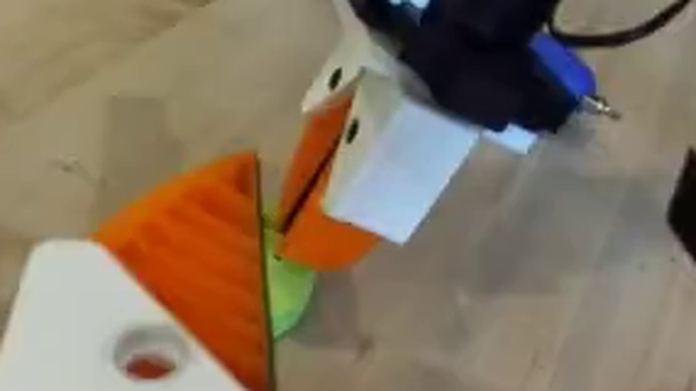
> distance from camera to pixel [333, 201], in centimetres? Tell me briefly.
The camera sees pixel [333, 201] at a depth of 31.1 centimetres.
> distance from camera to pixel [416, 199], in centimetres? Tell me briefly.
The camera sees pixel [416, 199] at a depth of 31.1 centimetres.
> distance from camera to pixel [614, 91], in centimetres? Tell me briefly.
The camera sees pixel [614, 91] at a depth of 59.4 centimetres.
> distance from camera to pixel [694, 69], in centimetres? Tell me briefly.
The camera sees pixel [694, 69] at a depth of 64.5 centimetres.
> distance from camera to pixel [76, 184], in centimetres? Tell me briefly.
The camera sees pixel [76, 184] at a depth of 40.9 centimetres.
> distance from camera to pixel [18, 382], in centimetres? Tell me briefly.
The camera sees pixel [18, 382] at a depth of 9.9 centimetres.
